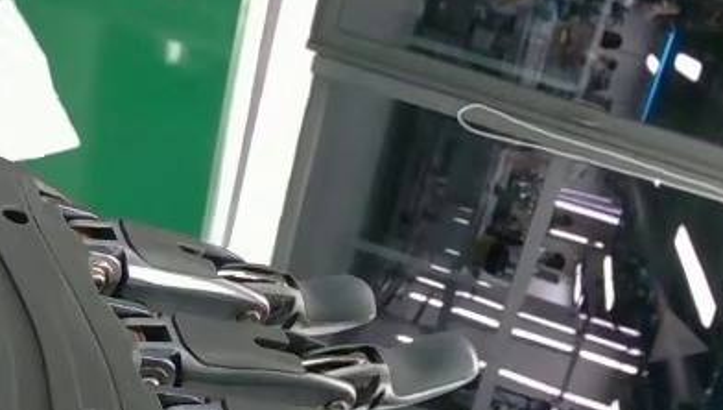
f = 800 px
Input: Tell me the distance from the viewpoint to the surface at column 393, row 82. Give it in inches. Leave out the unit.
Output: 110.2
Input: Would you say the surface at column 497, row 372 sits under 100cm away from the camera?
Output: Nope
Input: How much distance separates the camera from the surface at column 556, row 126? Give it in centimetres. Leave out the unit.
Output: 272.6
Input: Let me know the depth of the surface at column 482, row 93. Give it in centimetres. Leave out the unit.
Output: 278.6
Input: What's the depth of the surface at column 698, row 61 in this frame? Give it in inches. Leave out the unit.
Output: 105.9
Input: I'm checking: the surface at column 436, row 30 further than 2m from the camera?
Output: Yep
